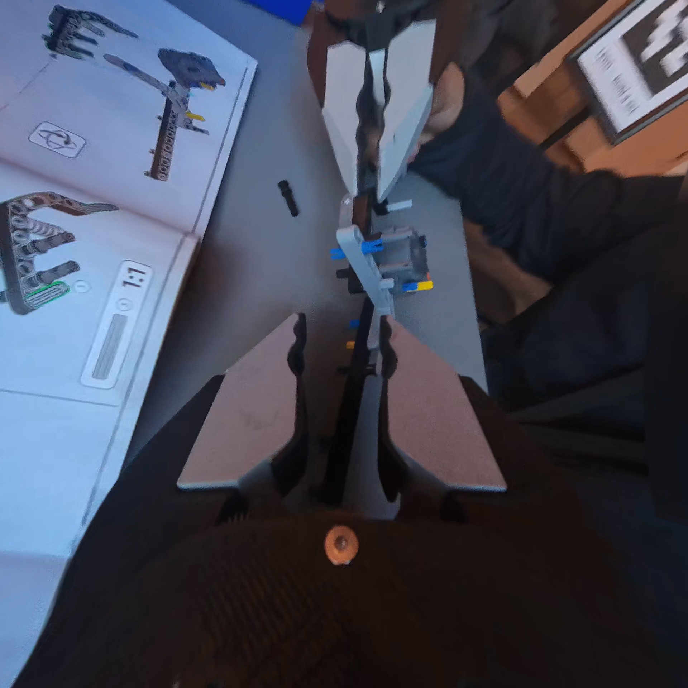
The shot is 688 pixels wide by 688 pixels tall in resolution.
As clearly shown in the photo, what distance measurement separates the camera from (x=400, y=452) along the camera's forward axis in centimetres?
6.9

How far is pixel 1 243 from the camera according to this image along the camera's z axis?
0.298 feet

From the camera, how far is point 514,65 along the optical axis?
83.8 centimetres

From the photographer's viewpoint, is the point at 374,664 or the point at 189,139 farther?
the point at 189,139

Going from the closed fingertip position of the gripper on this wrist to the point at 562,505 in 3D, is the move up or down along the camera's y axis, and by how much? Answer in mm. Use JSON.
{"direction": "down", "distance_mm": 48}

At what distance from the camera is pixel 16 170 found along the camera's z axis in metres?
0.10

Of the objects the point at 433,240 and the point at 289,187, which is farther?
the point at 433,240

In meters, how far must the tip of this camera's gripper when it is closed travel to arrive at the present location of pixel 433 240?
0.19

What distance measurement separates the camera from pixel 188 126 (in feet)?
0.57

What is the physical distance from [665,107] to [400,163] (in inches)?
35.83

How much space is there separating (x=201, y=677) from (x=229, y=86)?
0.29m

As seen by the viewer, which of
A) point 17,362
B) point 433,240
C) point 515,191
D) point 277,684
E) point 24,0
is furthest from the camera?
point 515,191

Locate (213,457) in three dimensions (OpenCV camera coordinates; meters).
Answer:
(-0.031, 0.027, 0.068)

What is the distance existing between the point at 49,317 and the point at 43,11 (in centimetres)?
18.5

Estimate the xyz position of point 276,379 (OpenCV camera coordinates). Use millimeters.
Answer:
(-21, 11, 92)

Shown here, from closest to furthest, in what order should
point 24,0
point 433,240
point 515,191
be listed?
point 24,0
point 433,240
point 515,191

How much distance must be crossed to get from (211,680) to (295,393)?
5.7 cm

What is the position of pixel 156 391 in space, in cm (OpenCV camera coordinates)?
(-7.9, 2.0, 12.2)

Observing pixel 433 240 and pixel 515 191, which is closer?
pixel 433 240

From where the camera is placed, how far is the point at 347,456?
0.14m

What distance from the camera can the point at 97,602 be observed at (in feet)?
0.15

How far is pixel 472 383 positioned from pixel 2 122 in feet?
0.71

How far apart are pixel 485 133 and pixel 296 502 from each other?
0.38 meters

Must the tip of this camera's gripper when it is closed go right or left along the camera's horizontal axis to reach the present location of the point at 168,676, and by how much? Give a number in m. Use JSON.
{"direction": "left", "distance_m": 0.022}

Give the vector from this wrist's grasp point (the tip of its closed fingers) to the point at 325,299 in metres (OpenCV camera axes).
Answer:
(-0.012, -0.014, 0.036)

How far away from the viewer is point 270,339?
0.363 feet

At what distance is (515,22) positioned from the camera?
77.7 cm
